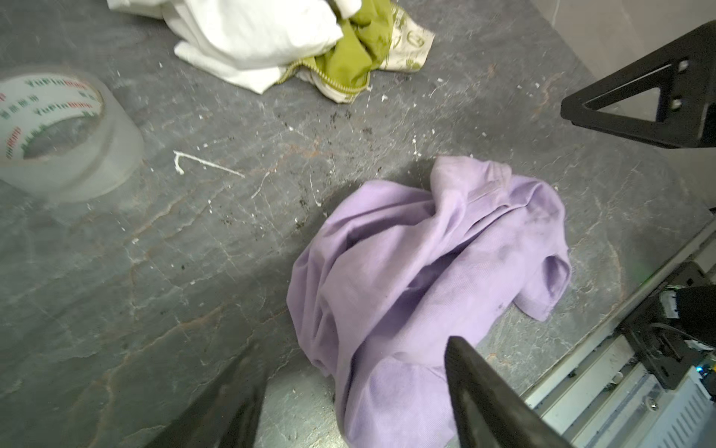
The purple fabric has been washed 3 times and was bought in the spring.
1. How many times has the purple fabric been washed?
The purple fabric has been washed 3 times.
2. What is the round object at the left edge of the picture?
A roll of clear tape
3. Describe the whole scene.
Crumpled pieces of fabric lie on a dark grey, stone-patterned surface, with a purple one in the middle and white and green ones near the top. A roll of clear tape sits on the left. Dark gripper fingers show at the bottom edge, and some black and metallic equipment is on the right.
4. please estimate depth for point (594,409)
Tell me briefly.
Point (594,409) is at a depth of 10.0 inches.
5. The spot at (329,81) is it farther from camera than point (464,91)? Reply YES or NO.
NO
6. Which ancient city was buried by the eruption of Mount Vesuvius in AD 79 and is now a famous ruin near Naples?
Pompeii
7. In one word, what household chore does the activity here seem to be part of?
Laundry
